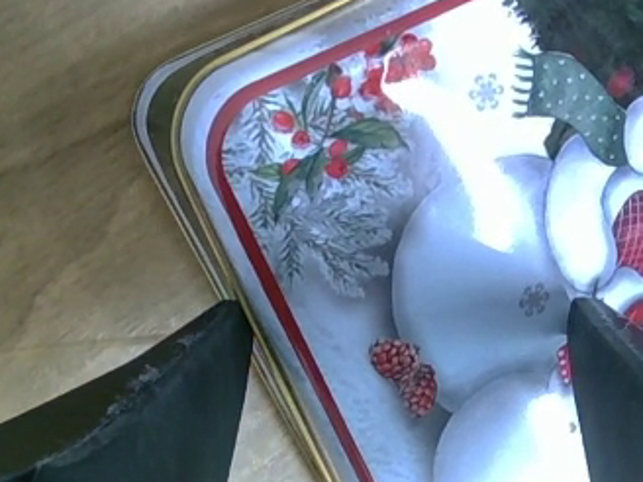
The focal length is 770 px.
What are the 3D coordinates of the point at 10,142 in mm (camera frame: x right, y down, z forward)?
(-63, -21, 164)

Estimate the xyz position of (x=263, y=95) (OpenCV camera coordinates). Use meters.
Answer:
(-0.008, -0.021, 0.111)

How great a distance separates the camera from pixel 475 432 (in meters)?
0.141

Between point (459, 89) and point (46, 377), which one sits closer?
point (459, 89)

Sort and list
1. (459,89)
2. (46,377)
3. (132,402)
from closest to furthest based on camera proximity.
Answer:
(132,402)
(459,89)
(46,377)

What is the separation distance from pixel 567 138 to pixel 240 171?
0.058 metres

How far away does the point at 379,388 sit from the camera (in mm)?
132

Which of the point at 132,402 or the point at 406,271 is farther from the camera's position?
the point at 406,271

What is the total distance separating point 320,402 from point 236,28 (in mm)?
90

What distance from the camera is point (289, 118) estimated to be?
0.113m

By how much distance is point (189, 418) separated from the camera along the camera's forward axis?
116mm

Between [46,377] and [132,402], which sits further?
[46,377]

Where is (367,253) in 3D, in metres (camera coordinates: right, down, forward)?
(0.008, 0.002, 0.124)

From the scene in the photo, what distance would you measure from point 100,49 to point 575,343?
114 mm

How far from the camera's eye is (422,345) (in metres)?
0.132

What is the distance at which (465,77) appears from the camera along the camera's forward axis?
0.121m

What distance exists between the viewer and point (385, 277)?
12.7 centimetres

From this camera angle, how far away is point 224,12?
173 mm

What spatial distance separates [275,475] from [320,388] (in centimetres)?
8.7

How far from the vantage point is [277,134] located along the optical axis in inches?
4.47

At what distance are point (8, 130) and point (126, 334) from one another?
51mm

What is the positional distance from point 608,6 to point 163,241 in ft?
0.356

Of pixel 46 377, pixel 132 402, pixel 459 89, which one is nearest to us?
pixel 132 402
